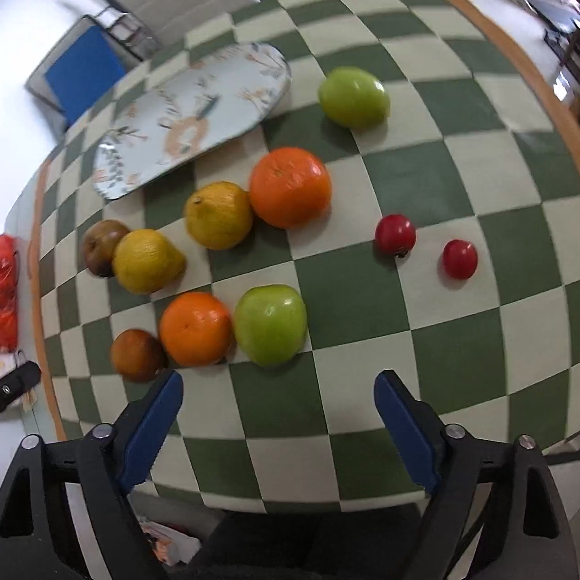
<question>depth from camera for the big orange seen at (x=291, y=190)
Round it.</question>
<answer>roughly 18 cm</answer>
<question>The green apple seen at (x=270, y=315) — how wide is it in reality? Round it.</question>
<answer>roughly 5 cm</answer>
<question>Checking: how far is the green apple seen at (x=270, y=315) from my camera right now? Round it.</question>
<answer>roughly 19 cm</answer>
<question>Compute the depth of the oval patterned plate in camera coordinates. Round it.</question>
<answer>roughly 24 cm</answer>
